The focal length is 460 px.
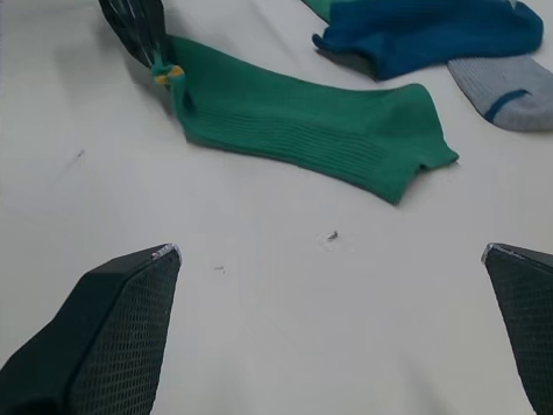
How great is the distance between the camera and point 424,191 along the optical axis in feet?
0.866

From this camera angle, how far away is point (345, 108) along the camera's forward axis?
11.90 inches

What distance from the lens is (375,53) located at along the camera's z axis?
0.331 m

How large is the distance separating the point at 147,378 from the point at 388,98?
26.4 centimetres

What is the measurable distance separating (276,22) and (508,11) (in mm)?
200

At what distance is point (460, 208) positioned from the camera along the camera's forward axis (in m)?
0.257

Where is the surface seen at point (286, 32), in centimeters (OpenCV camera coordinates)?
(0.9, -14.3, 37.4)

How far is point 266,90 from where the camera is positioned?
31.2 centimetres

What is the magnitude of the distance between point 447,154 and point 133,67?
0.222m

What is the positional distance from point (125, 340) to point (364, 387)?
14.0 cm

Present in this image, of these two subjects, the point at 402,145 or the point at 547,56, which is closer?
the point at 402,145

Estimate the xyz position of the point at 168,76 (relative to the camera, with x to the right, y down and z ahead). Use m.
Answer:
(-0.066, -0.080, 0.284)

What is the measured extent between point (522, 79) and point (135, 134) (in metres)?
0.285

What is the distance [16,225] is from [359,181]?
182mm

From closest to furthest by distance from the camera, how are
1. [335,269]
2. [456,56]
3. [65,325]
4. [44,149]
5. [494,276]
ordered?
[65,325], [494,276], [335,269], [44,149], [456,56]

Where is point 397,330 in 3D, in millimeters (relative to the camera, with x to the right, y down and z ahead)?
(55, 56, 204)

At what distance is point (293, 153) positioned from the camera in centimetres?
27.6

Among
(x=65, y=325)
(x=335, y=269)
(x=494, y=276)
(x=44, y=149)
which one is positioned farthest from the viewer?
(x=44, y=149)

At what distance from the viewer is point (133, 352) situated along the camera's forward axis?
76 mm

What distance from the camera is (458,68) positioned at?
0.348 meters

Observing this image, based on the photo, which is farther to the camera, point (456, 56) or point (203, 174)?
point (456, 56)

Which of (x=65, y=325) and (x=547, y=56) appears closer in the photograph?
(x=65, y=325)

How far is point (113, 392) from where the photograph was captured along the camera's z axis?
2.69 inches
